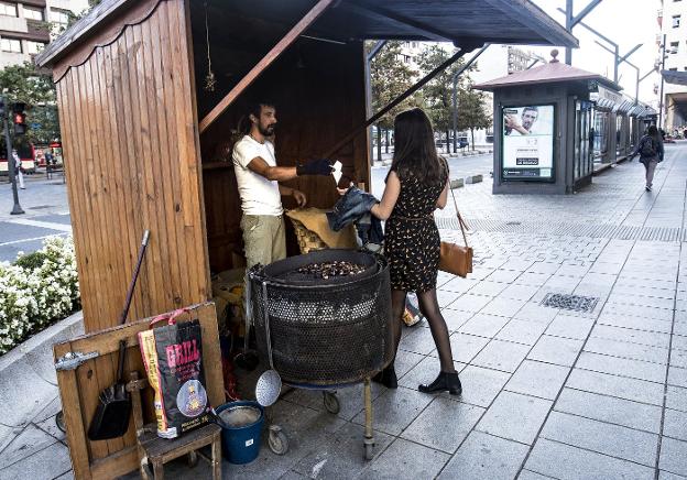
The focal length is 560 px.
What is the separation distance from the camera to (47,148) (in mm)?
43156

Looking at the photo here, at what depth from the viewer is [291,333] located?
3029 mm

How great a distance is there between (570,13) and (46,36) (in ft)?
151

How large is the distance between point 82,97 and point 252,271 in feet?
6.09

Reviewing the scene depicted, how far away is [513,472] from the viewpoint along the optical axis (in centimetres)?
301

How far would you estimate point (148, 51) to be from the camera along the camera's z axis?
335cm

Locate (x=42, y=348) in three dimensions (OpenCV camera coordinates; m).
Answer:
(-2.47, 0.89, 4.58)

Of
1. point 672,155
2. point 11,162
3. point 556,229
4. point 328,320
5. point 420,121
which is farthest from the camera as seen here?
point 672,155

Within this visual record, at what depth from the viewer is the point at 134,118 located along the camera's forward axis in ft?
11.6

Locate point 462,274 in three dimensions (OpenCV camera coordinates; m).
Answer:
(0.88, 0.25, 4.09)

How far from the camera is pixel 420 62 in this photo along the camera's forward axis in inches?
1607

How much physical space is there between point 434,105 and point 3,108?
104ft

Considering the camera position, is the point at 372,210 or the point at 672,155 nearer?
the point at 372,210

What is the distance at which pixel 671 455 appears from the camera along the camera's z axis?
3.10 meters

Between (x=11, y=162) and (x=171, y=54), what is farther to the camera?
(x=11, y=162)

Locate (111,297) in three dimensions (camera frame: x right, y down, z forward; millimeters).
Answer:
(-1711, 427, 4117)

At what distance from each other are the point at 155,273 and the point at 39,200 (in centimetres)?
2002

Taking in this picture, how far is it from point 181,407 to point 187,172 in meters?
1.32

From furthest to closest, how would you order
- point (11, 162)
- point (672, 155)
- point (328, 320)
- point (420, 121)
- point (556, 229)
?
point (672, 155)
point (11, 162)
point (556, 229)
point (420, 121)
point (328, 320)

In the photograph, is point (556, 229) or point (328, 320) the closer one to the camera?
point (328, 320)

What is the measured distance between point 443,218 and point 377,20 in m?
7.33

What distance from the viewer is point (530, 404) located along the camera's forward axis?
12.3 ft

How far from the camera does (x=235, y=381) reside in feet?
13.1
